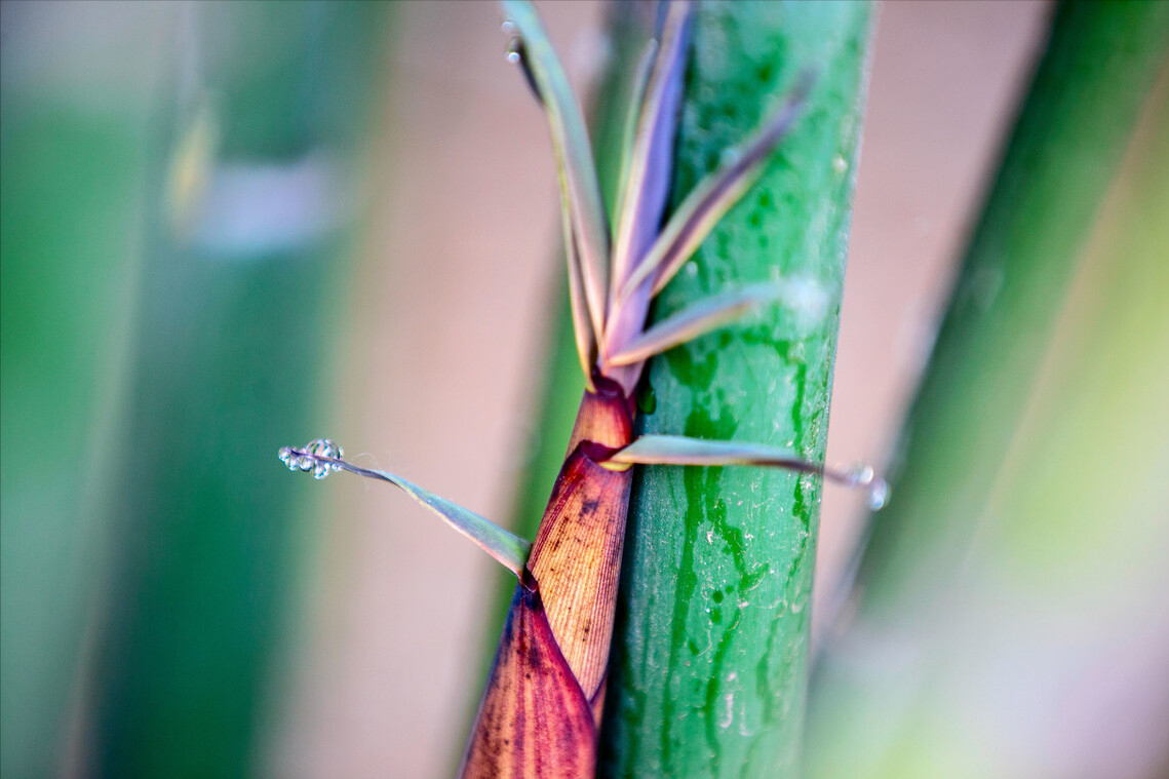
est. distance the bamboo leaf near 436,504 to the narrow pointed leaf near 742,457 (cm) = 4
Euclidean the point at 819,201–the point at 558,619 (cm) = 6
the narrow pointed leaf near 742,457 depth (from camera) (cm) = 11
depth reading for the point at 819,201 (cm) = 12
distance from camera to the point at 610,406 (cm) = 12
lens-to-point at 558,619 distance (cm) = 12
